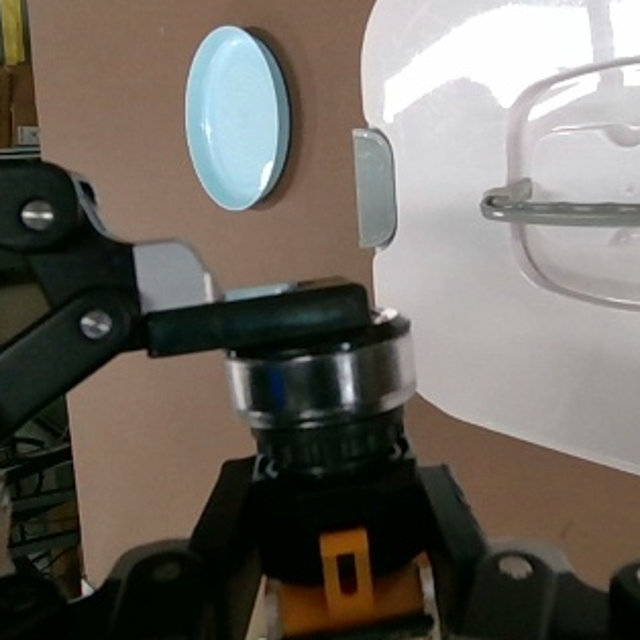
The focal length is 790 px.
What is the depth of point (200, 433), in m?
0.96
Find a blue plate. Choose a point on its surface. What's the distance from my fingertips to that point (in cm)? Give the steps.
Where the fingertips would meet: at (342, 502), depth ~ 16.4 cm
Blue plate: at (237, 100), depth ~ 79.5 cm
Forward = object depth - fingertip depth = 79.5 - 16.4 = 63.1 cm
Right of the fingertips ~ -14.7 cm
Down from the fingertips ~ -17.5 cm
Distance = sqrt(forward**2 + right**2 + down**2) = sqrt(63.1**2 + (-14.7)**2 + (-17.5)**2) = 67.1 cm
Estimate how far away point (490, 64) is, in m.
0.35
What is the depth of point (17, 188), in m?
0.13
